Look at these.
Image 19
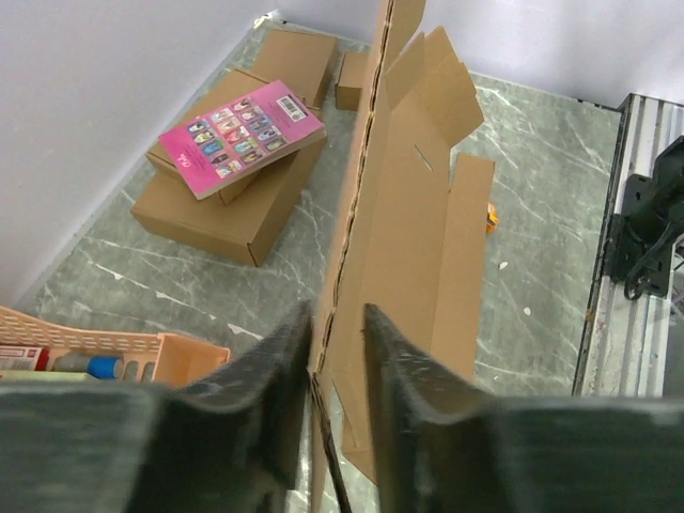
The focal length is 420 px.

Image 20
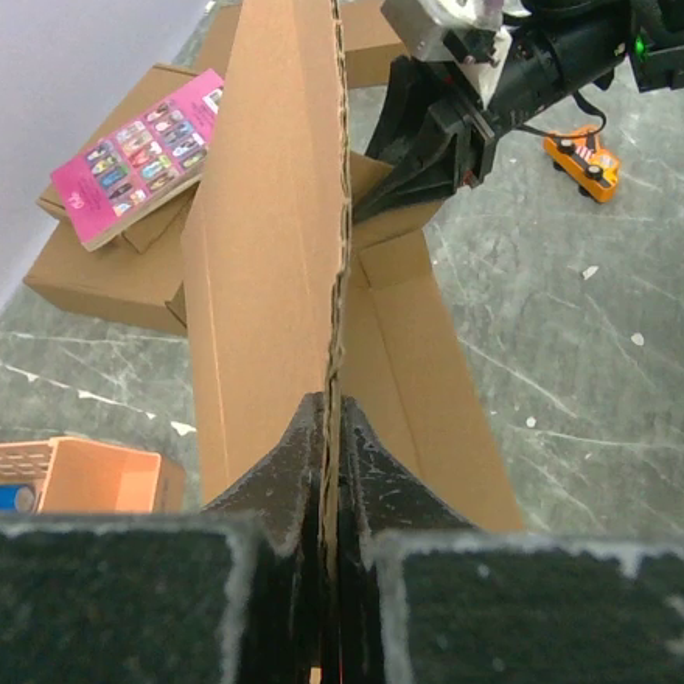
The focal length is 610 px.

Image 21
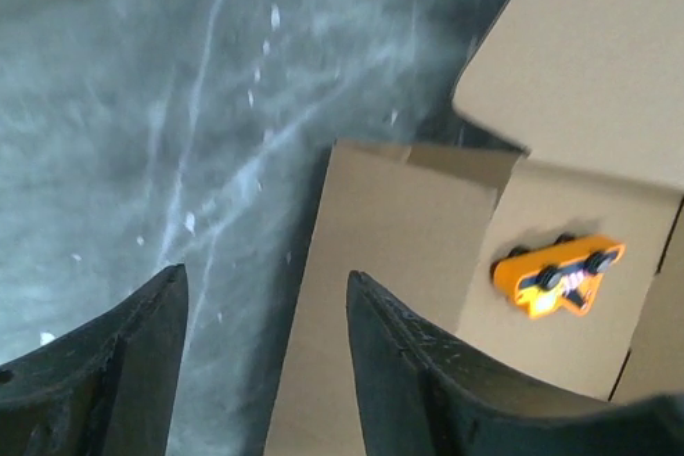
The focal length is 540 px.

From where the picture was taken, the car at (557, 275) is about 0.276 m away.
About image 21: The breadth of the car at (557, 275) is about 0.037 m.
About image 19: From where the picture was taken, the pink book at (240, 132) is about 0.575 m away.
